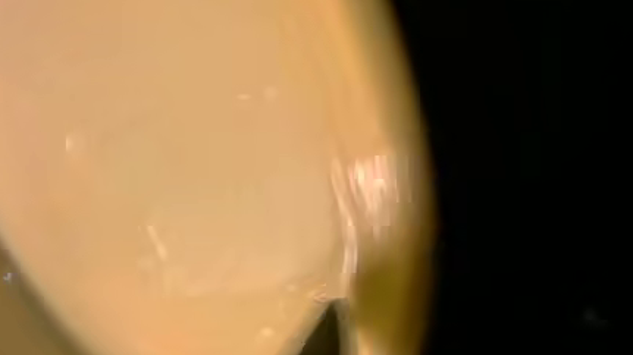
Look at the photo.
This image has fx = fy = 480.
How do the spot at 68,229 and the plate at 154,147 compare, which is closer to the camera? Reply in plain English.
The plate at 154,147 is closer to the camera.
which one is more distant the spot at 99,211 or the spot at 275,74
Reply in plain English.
That's the spot at 99,211.
Could you tell me how far apart the spot at 68,229 and the plate at 154,147 really are? [meters] A rough figure will do. Reply in plain English.
Best guess: 0.04 meters.
distance from camera to the spot at 22,326? [meters] A rough figure will do. Reply in plain English.
Looks like 0.16 meters.
For this image, determine the depth of the spot at 235,179. [meters] A rough figure will do. Reply in plain English.
It's about 0.11 meters away.
Using depth, how far is the spot at 235,179 from the spot at 288,314? [meters] A rough figure will do. Reply in plain English.
I get 0.03 meters.
Estimate how far from the lens the spot at 94,138 is. [meters] A rough figure will do. Reply in plain English.
Close to 0.13 meters.
